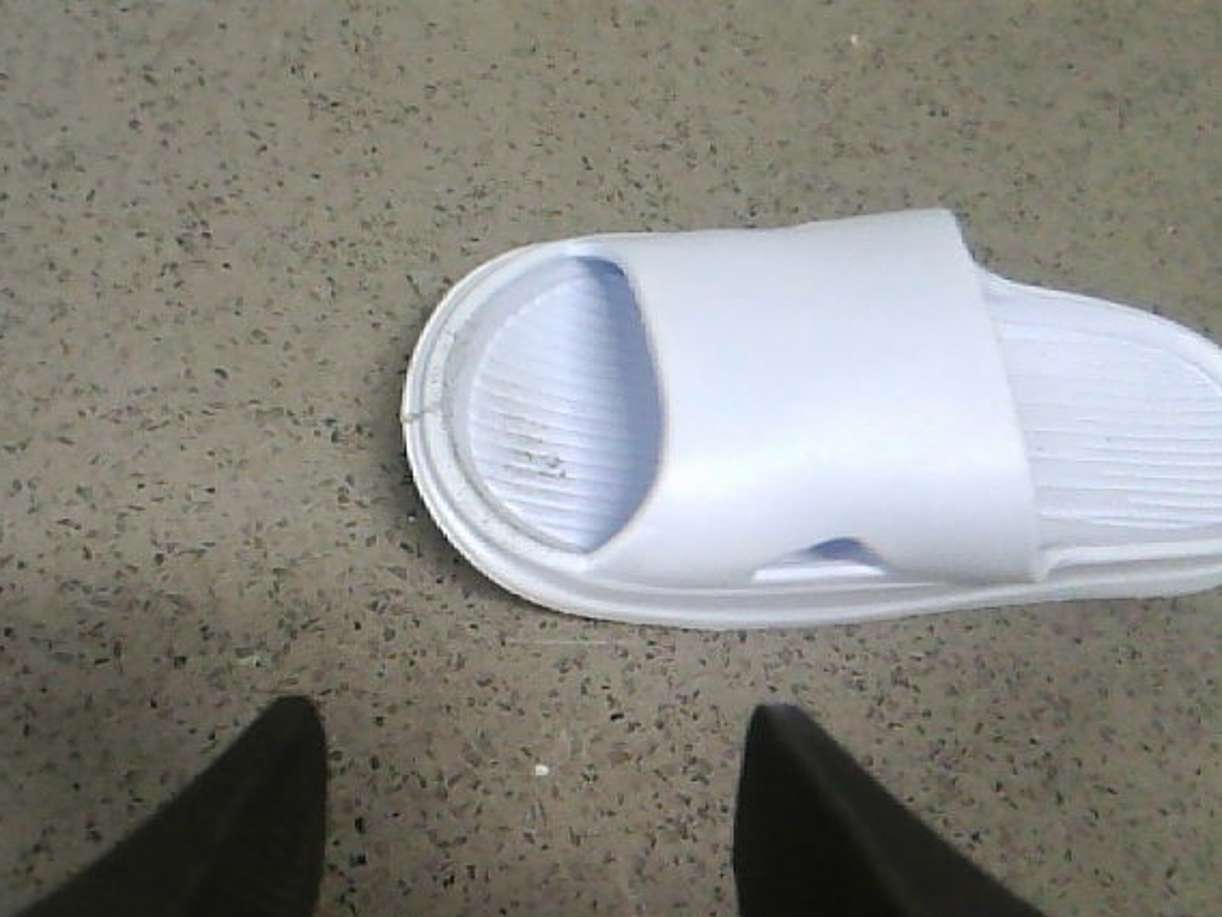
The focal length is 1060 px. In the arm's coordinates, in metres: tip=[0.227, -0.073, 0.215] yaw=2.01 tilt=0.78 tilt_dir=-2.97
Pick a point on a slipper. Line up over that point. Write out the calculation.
Slipper: at (822, 420)
Going straight down, the gripper lands at: (383, 832)
Offset right in the image ~ 0.076 m
Offset up in the image ~ 0.081 m
Image right, in the arm's axes = (cos(yaw), sin(yaw)) = (cos(2.01), sin(2.01)) = (-0.425, 0.905)
Image up, in the arm's axes = (-sin(yaw), cos(yaw)) = (-0.905, -0.425)
Move = offset right * image right + offset up * image up = 0.076 * (-0.425, 0.905) + 0.081 * (-0.905, -0.425) = (-0.106, 0.034) m
Goal = tip + move = (0.227, -0.073) + (-0.106, 0.034) = (0.121, -0.039) m
Length of the move = sqrt((-0.106)**2 + 0.034**2) = 0.111 m
Lined up to begin with (within 0.02 m)? 0.111 >= 0.02, so no
